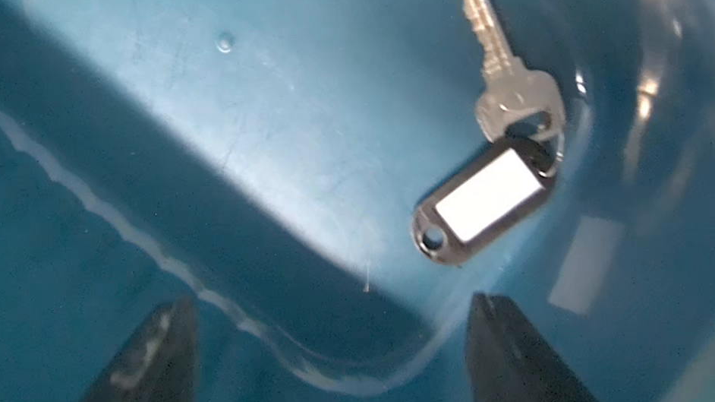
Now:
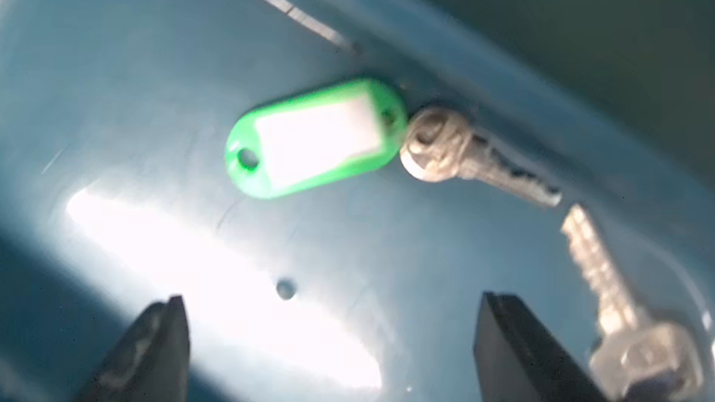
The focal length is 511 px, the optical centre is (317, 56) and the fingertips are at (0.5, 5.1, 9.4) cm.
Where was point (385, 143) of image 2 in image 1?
out of view
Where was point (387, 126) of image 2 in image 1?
out of view
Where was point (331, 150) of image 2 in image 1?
out of view
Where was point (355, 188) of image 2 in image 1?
out of view
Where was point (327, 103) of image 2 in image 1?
out of view
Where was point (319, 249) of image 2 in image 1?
[257, 3]
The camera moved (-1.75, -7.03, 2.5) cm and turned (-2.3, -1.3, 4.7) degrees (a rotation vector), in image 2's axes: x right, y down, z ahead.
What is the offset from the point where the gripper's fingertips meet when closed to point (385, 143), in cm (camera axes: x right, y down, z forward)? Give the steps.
Match in image 1: out of view, so can't triangulate
Depth: about 12.8 cm
Right of the camera: about 1.7 cm
Down from the camera: about 2.0 cm
Offset = (right, down, depth) - fingertips = (1.7, 2.0, 12.8) - (0.5, 5.1, 9.4) = (1.2, -3.1, 3.4) cm
Between the fingers? no
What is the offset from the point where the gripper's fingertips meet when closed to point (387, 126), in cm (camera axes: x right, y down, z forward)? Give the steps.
Match in image 1: out of view, so can't triangulate
Depth: about 12.9 cm
Right of the camera: about 1.8 cm
Down from the camera: about 1.6 cm
Offset = (right, down, depth) - fingertips = (1.8, 1.6, 12.9) - (0.5, 5.1, 9.4) = (1.3, -3.5, 3.5) cm
Between the fingers? no
